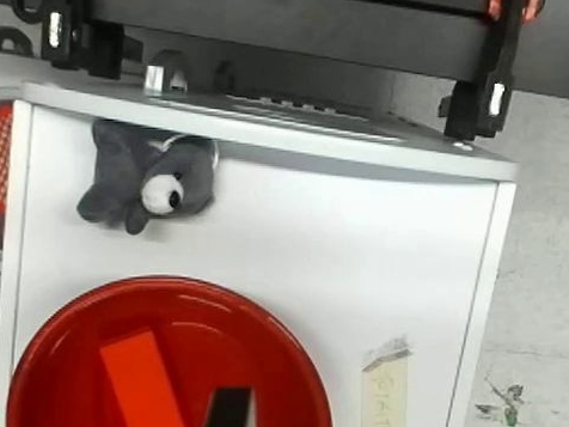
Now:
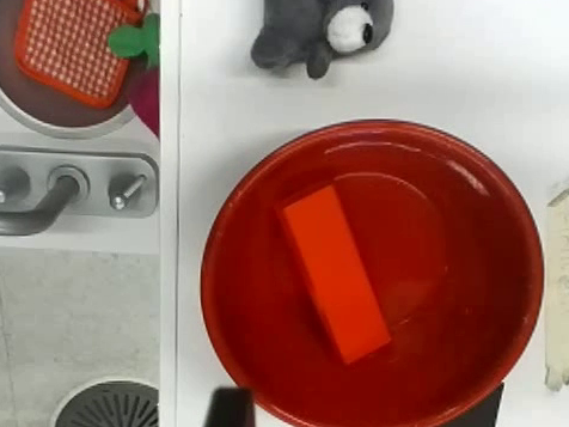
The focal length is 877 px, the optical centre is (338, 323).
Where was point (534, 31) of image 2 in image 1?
[350, 211]
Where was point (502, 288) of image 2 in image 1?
out of view
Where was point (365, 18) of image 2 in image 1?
[174, 186]
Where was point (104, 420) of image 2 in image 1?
out of view
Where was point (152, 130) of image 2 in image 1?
hidden
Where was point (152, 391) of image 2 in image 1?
out of view
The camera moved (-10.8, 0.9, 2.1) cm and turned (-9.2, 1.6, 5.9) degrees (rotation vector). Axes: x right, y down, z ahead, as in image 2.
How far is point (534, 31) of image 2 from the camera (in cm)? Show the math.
Same point in image 1: (350, 211)
Lens distortion: small
Without the rotation = (350, 211) rotated by (9.2, -1.6, -5.9) degrees = (306, 64)
Shift in x = 306 - 534 = -228 px
Pixels from centre = 306 - 338 = -32 px
Depth = (focal length * move right - pixels from centre * move ahead) / shift = (877 * (-10.8) - (-32) * 2.1) / (-228) = (-9471.6 - (-67.2)) / (-228) = -9404.4 / (-228) = 41.2 cm
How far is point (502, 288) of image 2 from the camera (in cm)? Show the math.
Same point in image 1: out of view, so can't triangulate
Depth ≈ 41.8 cm
